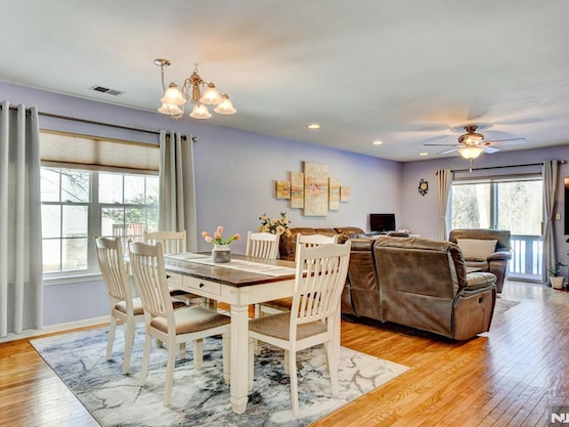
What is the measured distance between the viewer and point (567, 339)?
373 cm

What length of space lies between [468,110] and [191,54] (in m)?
3.25

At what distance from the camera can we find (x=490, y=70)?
3241mm

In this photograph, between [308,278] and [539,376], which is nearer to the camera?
[308,278]

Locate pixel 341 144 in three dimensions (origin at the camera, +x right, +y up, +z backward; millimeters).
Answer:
(1019, 1228, -6805)

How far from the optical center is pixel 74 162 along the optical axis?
404cm

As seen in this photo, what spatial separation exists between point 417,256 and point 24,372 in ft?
11.2

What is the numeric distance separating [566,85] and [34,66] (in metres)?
4.81

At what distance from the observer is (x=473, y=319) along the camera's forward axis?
3656 mm

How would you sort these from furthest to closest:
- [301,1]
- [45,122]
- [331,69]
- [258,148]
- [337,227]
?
[337,227] → [258,148] → [45,122] → [331,69] → [301,1]

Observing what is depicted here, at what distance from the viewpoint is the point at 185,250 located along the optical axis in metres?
4.18

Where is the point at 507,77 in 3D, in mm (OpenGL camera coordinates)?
(1993, 1218, -3396)

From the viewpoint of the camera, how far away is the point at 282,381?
2.73m

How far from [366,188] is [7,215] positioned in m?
6.21

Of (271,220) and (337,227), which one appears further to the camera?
(337,227)

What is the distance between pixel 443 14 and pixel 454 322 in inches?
101

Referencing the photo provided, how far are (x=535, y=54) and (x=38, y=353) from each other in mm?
4750

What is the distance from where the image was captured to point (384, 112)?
15.1 feet

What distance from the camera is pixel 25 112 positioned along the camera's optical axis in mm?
3664

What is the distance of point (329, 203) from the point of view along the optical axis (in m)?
7.03

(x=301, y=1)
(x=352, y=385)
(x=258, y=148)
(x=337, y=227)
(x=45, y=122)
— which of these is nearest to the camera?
(x=301, y=1)

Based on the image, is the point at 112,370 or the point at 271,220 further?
the point at 271,220

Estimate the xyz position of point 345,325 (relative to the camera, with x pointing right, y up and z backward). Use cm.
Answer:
(68, -125, -425)
